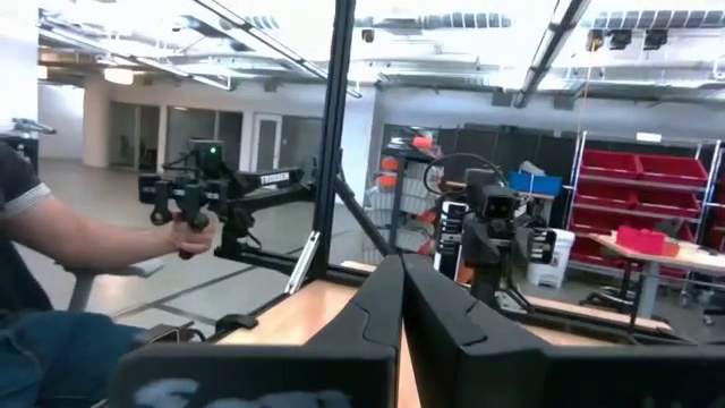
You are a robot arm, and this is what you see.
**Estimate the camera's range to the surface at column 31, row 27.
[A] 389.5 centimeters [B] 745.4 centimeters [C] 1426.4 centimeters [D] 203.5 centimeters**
[A]

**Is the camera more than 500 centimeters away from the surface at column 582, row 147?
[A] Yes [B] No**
[B]

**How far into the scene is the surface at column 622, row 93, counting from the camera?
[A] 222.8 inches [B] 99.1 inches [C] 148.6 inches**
[C]

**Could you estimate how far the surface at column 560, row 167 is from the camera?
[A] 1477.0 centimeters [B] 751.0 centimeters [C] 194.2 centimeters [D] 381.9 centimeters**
[D]

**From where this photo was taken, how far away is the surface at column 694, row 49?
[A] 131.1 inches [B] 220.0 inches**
[A]

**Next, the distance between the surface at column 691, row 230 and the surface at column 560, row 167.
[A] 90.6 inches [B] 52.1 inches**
[B]

